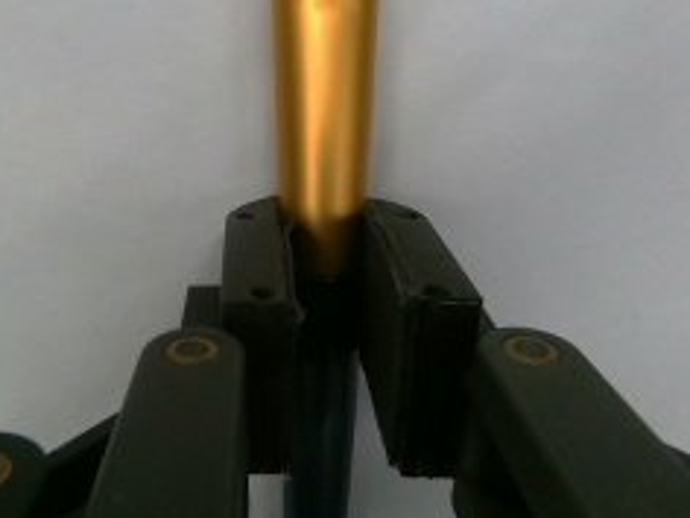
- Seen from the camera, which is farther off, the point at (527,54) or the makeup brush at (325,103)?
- the point at (527,54)
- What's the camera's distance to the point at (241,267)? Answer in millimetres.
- 80 millimetres
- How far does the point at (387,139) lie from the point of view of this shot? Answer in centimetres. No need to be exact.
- 11 centimetres
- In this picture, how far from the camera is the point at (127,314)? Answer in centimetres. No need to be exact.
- 11 centimetres
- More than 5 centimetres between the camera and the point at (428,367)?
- yep
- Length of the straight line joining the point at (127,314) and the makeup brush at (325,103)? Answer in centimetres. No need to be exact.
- 5 centimetres
